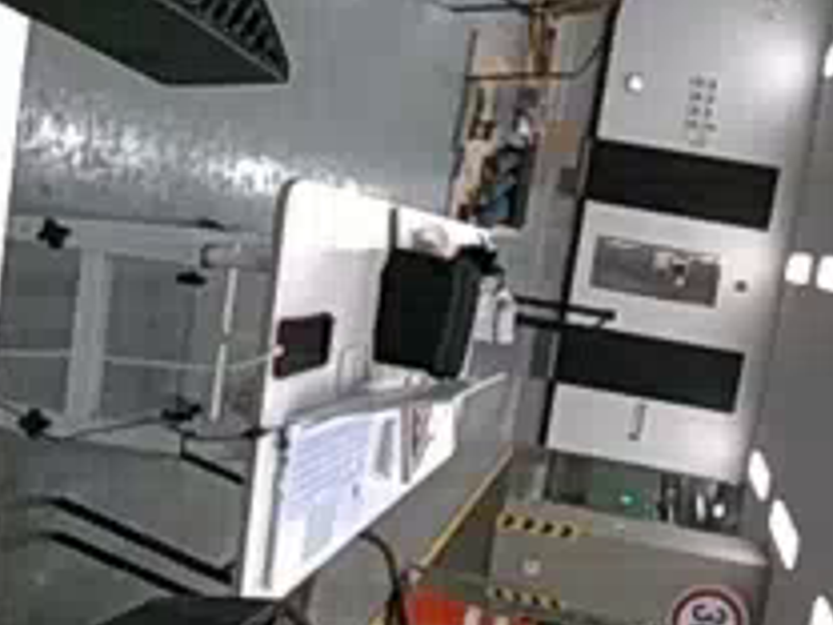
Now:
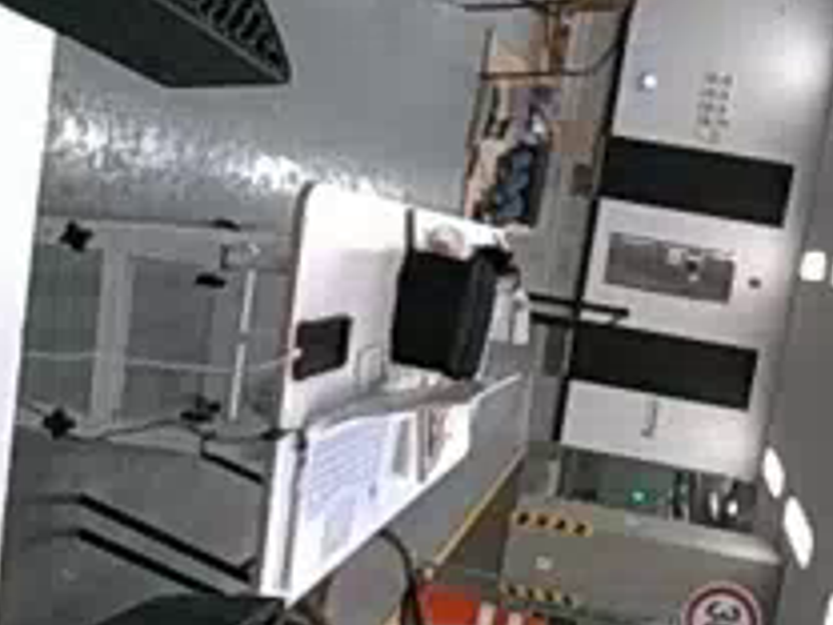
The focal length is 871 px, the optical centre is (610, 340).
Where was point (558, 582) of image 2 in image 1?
[545, 586]
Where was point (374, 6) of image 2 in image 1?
[360, 6]
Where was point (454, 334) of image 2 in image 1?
[439, 334]
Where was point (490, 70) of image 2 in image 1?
[475, 71]
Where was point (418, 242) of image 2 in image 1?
[402, 241]
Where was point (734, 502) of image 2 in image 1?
[721, 505]
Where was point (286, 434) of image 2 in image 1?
[267, 434]
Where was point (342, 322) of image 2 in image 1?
[324, 321]
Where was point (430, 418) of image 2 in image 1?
[414, 418]
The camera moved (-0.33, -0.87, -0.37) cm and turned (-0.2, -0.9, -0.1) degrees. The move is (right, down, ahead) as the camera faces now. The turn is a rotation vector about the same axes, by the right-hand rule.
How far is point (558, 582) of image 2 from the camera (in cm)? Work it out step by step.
Match in image 1: (545, 586)
Lens distortion: small
Corrected for the turn = (545, 586) rotated by (0.2, 0.9, 0.1) degrees = (558, 582)
Parallax in x = 558 - 558 = 0 px, too small to triangulate
Depth: about 784.1 cm
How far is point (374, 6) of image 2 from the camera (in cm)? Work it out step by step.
Match in image 1: (360, 6)
Lens distortion: small
Corrected for the turn = (360, 6) rotated by (0.2, 0.9, 0.1) degrees = (375, 4)
Parallax in y = 4 - 6 = -2 px, too small to triangulate
Depth: about 304.6 cm
